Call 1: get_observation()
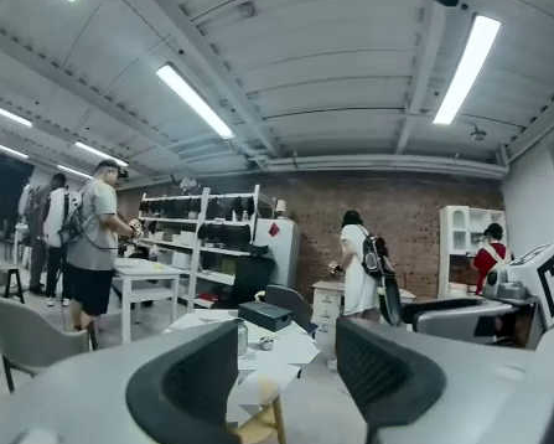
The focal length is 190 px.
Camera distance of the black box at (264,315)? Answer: 81cm
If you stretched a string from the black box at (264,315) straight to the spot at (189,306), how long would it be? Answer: 253cm
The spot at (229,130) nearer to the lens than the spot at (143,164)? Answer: Yes
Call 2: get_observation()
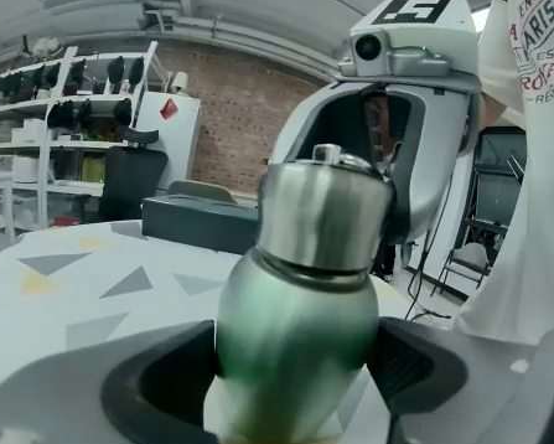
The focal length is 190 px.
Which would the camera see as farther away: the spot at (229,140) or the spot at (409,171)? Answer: The spot at (229,140)
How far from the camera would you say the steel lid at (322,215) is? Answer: 7cm
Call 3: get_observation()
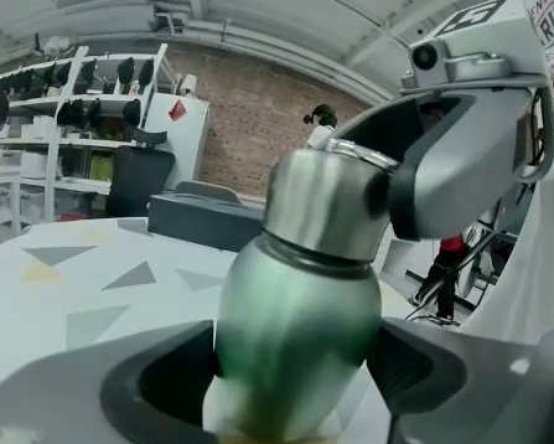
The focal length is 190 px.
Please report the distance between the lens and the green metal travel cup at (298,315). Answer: 7cm
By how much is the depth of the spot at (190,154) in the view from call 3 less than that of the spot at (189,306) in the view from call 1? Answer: 118cm
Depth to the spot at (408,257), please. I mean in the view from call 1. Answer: 231cm
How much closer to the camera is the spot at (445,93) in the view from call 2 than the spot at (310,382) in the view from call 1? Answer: 121cm
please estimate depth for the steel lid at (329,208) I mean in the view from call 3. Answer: 7cm
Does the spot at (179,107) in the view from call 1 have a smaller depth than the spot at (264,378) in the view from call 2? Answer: No
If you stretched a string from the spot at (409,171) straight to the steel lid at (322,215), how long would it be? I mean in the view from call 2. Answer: 4cm
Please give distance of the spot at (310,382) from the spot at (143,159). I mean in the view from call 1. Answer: 511cm
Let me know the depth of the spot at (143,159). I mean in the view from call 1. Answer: 380cm
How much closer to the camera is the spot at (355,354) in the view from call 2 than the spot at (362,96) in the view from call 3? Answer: 224cm
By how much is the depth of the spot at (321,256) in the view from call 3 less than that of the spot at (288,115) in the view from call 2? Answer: 221cm
